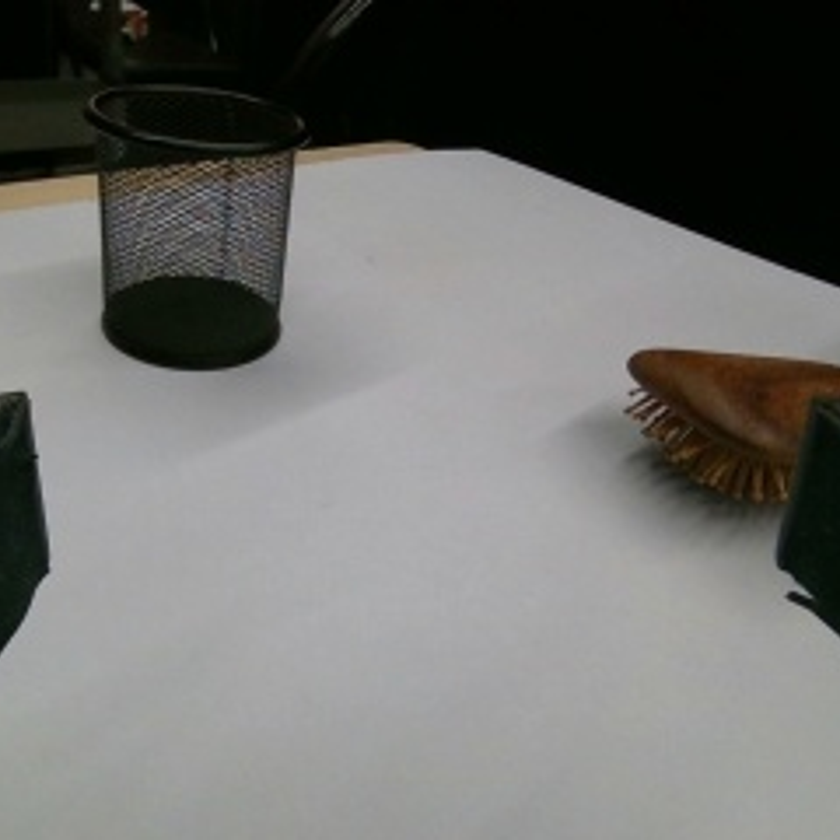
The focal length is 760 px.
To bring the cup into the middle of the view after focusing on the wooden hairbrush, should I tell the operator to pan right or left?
left
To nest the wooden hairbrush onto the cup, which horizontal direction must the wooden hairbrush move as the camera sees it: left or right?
left
